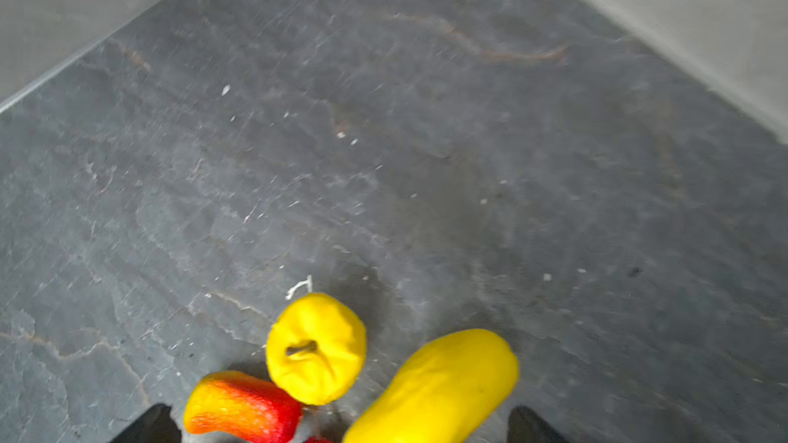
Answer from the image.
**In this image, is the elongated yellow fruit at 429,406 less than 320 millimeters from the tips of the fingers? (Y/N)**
Y

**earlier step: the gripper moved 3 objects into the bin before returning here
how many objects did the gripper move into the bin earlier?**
3 objects

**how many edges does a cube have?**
12 edges

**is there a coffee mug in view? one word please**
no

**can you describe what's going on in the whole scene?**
a few colorful fruit-like objects sit on a dark gray, stone-looking surface with pale veins and specks. there's a round yellow one with a brown stem, a long yellow one, and a red and yellow one, all near the bottom of the view. lighter gray surfaces show in the upper corners.

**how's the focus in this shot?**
a bit soft, slightly blurry

